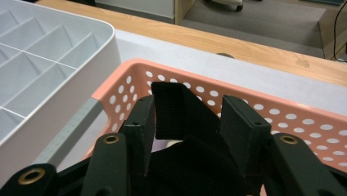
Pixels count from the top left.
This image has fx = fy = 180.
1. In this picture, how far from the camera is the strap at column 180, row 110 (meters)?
Roughly 0.19 m.
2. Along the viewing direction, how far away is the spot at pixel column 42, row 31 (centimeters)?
Around 32 cm.
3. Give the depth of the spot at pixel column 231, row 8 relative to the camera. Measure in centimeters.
164 cm.
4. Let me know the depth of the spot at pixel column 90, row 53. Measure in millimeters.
283 mm, roughly.
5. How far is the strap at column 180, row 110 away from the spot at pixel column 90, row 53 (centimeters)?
Somewhere around 19 cm.
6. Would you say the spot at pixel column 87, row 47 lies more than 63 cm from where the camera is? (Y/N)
N
